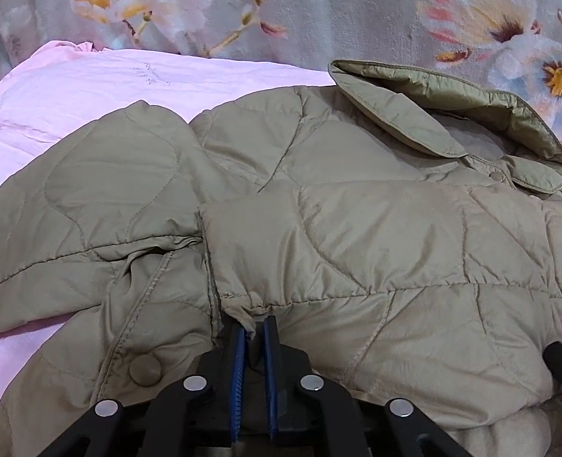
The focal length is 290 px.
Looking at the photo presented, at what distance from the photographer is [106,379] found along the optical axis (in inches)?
3.18

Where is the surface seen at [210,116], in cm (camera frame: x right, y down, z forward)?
(-5.5, -9.1, 21.8)

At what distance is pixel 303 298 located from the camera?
0.364 ft

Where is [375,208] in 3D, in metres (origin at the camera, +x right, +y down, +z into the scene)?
(0.049, -0.011, 0.146)

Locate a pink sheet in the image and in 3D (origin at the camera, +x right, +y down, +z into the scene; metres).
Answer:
(75, 102), at (-0.213, -0.142, 0.233)

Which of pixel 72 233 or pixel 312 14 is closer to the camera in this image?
pixel 72 233

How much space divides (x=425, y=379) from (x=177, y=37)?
0.489 meters

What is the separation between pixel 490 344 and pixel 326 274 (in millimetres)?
84

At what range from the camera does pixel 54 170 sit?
147 millimetres

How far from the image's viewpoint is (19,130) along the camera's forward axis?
19.7cm

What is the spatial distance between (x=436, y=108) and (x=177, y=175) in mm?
236

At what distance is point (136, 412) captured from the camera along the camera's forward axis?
0.198ft

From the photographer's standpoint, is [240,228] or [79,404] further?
[240,228]

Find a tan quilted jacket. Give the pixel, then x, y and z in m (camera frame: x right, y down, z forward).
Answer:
(372, 238), at (0.043, 0.004, 0.131)

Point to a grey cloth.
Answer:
(325, 3)

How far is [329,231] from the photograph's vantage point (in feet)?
0.439

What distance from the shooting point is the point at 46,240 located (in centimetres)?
11.6

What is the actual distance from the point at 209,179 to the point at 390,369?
0.129 metres

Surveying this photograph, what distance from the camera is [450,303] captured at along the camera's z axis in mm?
111

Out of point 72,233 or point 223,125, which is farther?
point 223,125
